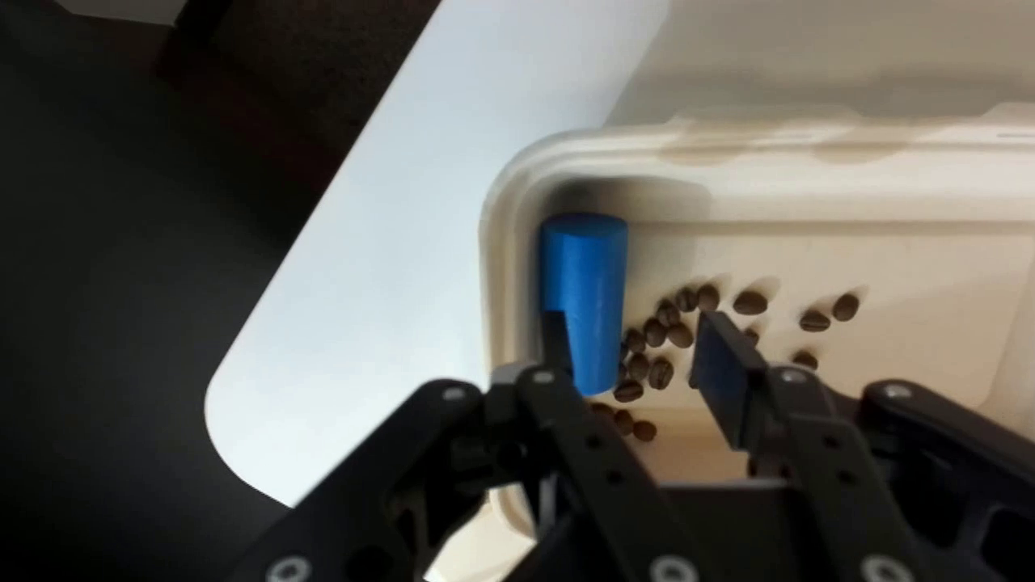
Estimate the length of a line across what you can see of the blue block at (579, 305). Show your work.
True size: about 2.8 cm
Endpoints: (540, 305), (623, 305)
Size in the image = 623 - 540 = 83 px
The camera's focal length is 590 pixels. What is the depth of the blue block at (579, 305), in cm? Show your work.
Depth = focal length * true size / size in the image = 590 * 2.8 / 83 = 19.9 cm
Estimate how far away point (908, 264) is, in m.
0.221
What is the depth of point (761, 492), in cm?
9.4
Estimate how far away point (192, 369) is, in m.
0.531
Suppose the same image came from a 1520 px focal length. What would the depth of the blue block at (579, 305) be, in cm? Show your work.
Depth = focal length * true size / size in the image = 1520 * 2.8 / 83 = 51.3 cm
